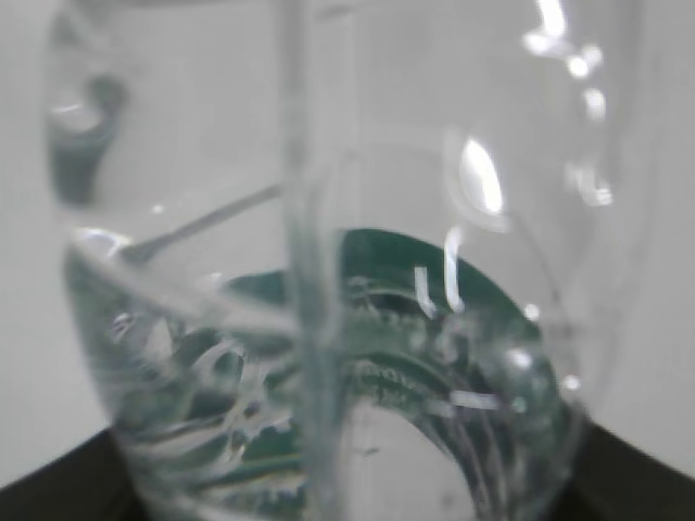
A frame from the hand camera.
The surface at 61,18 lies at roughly fourteen inches from the camera.
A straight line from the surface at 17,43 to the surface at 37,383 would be eight inches long.
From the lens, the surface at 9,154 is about eleven inches away.
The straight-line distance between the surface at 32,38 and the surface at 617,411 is sixteen inches.
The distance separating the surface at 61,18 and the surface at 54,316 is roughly eight inches.
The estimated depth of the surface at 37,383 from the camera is twelve inches.
